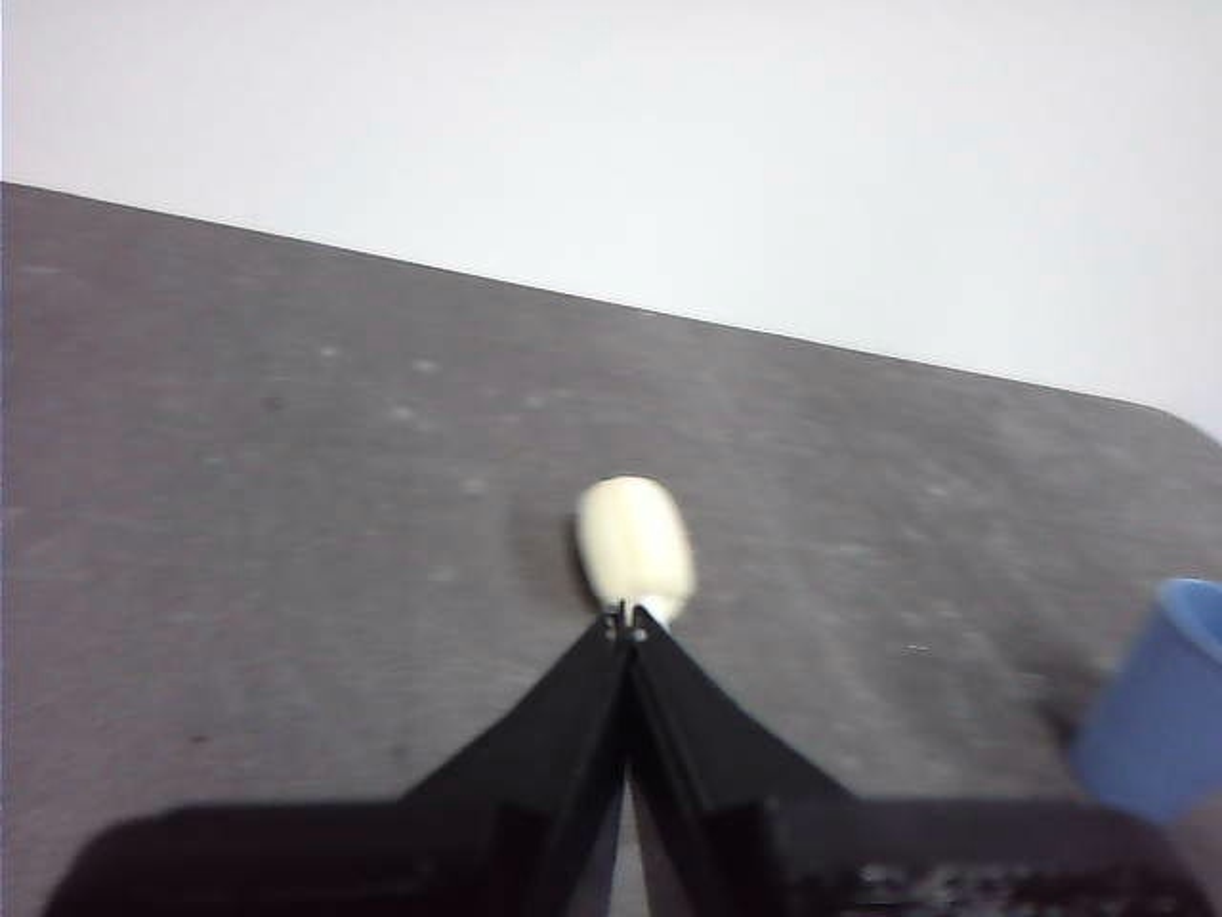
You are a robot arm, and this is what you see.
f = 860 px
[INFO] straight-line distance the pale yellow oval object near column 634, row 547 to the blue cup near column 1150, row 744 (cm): 25.9
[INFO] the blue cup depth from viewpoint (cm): 40.9
